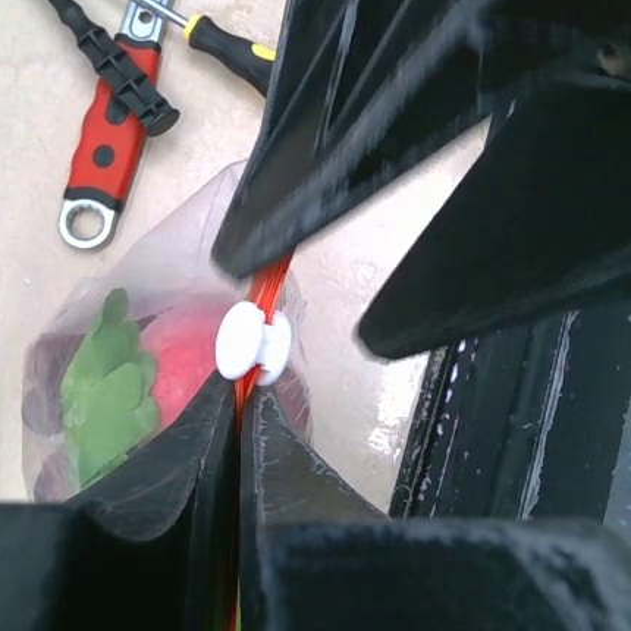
[INFO] the screwdriver at x=247, y=57 depth estimate: 38.2 centimeters
[INFO] the red-handled wrench at x=104, y=169 horizontal side vs hand: left
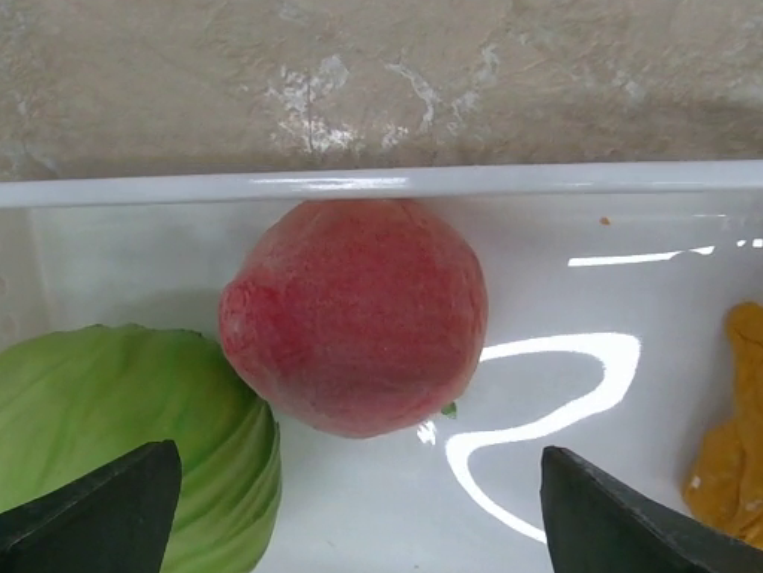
[INFO] the green cabbage depth estimate: 17.1 centimeters
[INFO] the green cabbage horizontal side vs hand: left
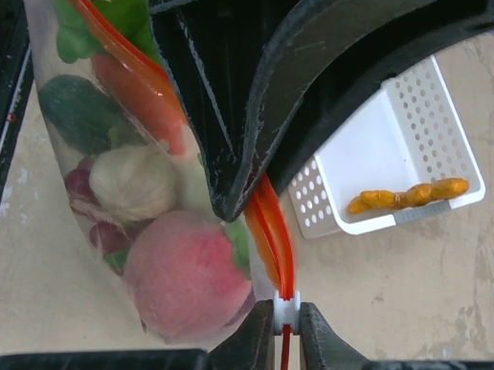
[INFO] the white basket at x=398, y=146 depth estimate: 53.9 centimeters
[INFO] the white basket horizontal side vs hand: right
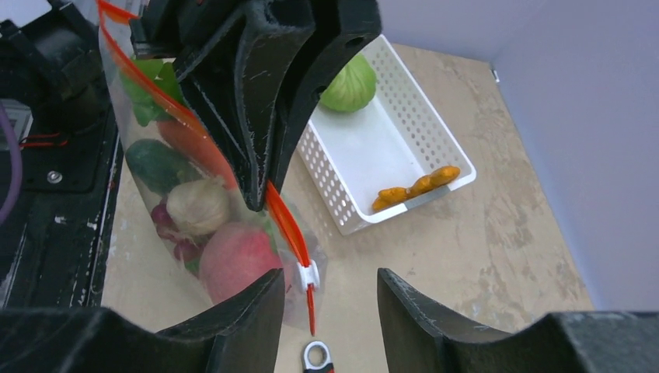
[INFO] the green cabbage depth estimate: 49.4 centimeters
[INFO] the green cabbage horizontal side vs hand: right
